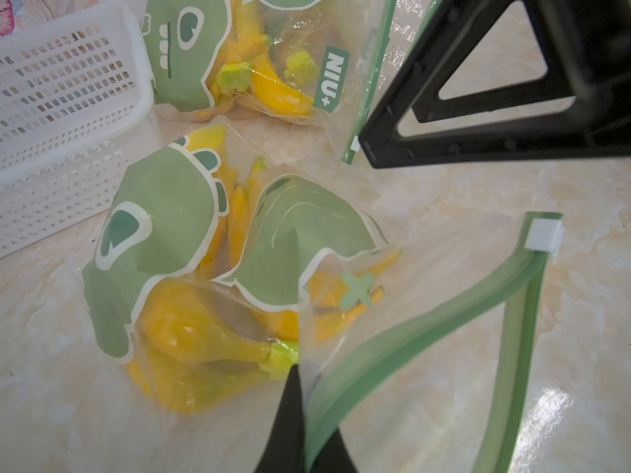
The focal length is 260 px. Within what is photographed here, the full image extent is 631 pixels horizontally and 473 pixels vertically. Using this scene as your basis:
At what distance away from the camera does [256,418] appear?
0.683 feet

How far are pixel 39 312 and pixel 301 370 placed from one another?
328 mm

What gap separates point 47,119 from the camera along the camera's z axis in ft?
1.221

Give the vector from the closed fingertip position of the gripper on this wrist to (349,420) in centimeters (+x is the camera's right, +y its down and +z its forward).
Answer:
(2.9, 8.1, 10.7)

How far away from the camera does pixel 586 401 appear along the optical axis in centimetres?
19.7

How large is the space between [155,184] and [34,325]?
0.769ft

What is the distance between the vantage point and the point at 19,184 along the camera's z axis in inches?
8.50

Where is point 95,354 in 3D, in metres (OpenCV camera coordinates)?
(-0.204, 0.102, 0.240)

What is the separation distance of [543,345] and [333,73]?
0.937 ft

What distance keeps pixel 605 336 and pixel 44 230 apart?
0.534 m

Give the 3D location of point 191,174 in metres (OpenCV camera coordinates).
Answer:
(-0.083, -0.039, 0.173)

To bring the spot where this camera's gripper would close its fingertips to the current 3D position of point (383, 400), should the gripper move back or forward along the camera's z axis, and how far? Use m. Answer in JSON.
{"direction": "forward", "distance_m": 0.111}

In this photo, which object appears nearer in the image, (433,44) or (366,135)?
(433,44)

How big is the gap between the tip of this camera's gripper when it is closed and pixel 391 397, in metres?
0.143

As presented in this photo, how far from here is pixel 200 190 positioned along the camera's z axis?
17.1cm

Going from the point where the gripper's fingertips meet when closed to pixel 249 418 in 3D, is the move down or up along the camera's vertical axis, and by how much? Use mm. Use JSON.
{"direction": "down", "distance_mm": 84}

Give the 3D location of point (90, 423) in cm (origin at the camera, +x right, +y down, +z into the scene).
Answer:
(-18.7, 14.5, 21.6)

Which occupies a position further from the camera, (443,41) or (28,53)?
(28,53)

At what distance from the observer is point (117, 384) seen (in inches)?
8.95

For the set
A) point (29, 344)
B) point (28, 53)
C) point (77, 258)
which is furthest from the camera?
point (28, 53)

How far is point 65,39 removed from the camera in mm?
331

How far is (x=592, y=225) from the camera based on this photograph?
0.829 ft

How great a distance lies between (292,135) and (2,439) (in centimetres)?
38.5

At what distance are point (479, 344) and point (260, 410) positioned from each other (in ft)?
0.594

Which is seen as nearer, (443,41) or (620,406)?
(443,41)

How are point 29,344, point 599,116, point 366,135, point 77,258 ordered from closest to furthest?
1. point 599,116
2. point 366,135
3. point 29,344
4. point 77,258

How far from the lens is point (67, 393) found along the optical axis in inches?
8.96
